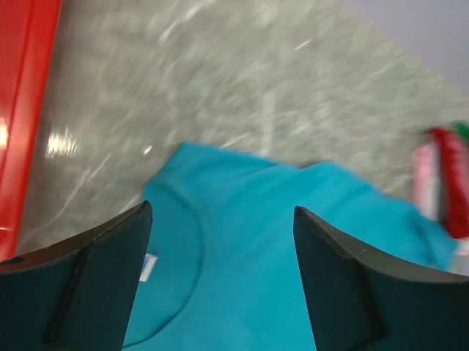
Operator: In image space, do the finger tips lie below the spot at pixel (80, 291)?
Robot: no
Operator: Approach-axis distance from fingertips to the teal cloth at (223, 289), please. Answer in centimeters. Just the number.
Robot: 3
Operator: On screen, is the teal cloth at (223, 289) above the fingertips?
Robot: no
